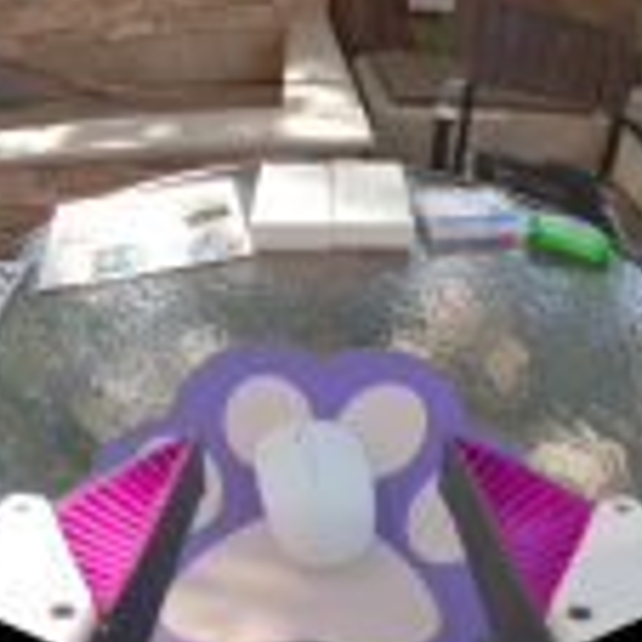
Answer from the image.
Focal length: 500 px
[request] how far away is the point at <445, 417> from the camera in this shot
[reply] Roughly 0.33 m.
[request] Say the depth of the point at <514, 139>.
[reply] I'd say 2.11 m.
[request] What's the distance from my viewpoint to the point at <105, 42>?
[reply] Around 2.58 m.
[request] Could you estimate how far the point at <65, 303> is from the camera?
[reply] I'd estimate 0.40 m.
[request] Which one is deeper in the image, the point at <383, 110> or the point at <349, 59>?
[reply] the point at <349, 59>
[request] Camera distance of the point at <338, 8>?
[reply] It's about 2.51 m away.
